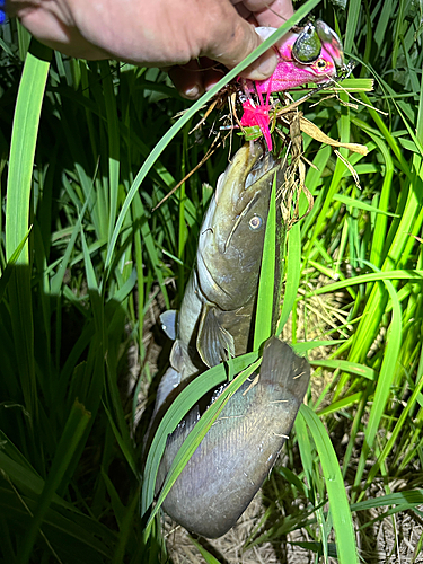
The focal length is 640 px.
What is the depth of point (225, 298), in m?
0.43
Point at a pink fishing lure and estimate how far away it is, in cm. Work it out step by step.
Position in the image: (293, 70)
Edge pixels: (243, 126), (331, 29)
Apparent size = √((331 - 243)² + (126 - 29)²) = 131 px
Real size ≈ 7.6 cm
Distance from the camera = focal length × real size / apparent size = 640 × 7.6 / 131 = 37.1 cm
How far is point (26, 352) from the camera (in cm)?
41.4
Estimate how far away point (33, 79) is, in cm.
34.8
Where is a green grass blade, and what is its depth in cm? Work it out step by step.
Position in the image: (266, 275)
Edge pixels: (257, 350), (275, 174)
Apparent size = √((275 - 257)² + (350 - 174)²) = 177 px
Real size ≈ 10.7 cm
Distance from the camera = focal length × real size / apparent size = 640 × 10.7 / 177 = 38.7 cm
